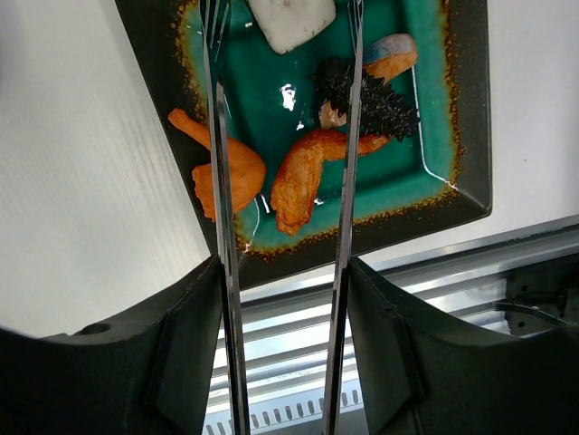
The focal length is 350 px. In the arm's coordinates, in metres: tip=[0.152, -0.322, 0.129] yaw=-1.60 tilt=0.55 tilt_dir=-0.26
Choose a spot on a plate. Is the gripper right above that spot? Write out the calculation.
Plate: at (425, 185)
Where the gripper would land: (269, 206)
Gap right in the picture ≈ 0.115 m
Gap up in the picture ≈ 0.008 m
Picture right, in the arm's axes = (cos(yaw), sin(yaw)) = (cos(-1.60), sin(-1.60)) = (-0.029, -1.000)
Picture up, in the arm's axes = (-sin(yaw), cos(yaw)) = (1.000, -0.029)
Move = gap right × picture right + gap up × picture up = 0.115 × (-0.029, -1.000) + 0.008 × (1.000, -0.029) = (0.005, -0.115) m
Goal = tip + move = (0.152, -0.322) + (0.005, -0.115) = (0.157, -0.437) m
Length of the move = √(0.005² + (-0.115)²) = 0.115 m
Lined up (within 0.02 m)? 0.115 ≥ 0.02, so no
